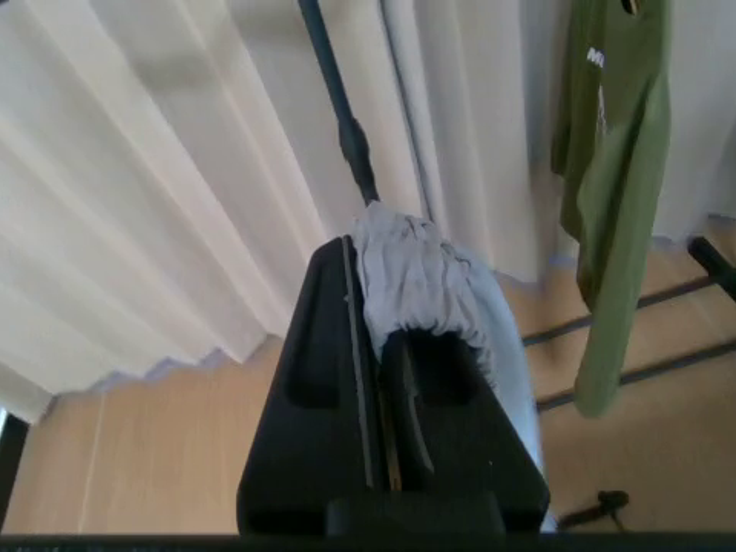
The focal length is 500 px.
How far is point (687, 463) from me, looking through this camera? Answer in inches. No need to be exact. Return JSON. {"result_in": 42}
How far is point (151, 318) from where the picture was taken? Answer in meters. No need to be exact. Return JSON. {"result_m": 1.23}
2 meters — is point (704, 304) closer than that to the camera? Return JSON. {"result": true}
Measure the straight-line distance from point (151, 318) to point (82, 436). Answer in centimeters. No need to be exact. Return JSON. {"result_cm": 55}
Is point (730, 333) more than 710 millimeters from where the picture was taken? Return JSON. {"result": true}
